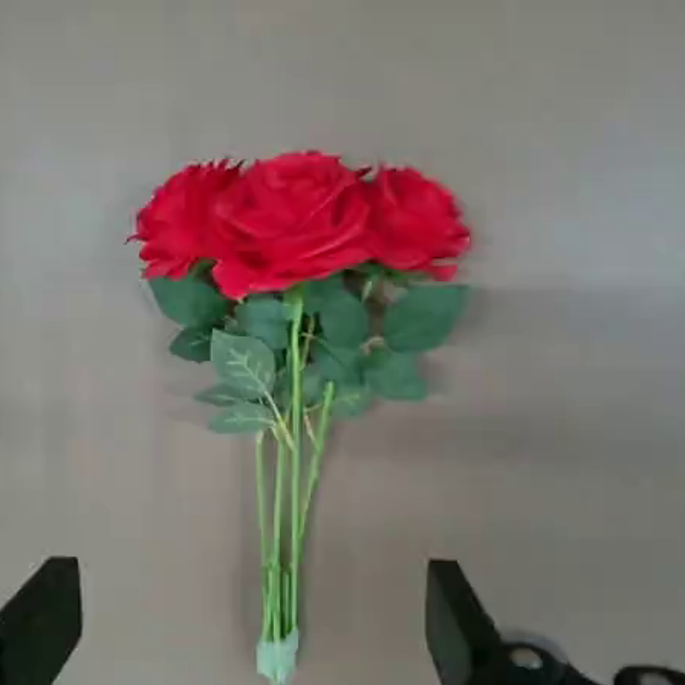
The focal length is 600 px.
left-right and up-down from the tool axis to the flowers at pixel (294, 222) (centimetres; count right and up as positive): [0.8, 11.3]
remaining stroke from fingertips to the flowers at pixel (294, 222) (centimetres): 19.3
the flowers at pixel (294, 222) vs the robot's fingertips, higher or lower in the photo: higher
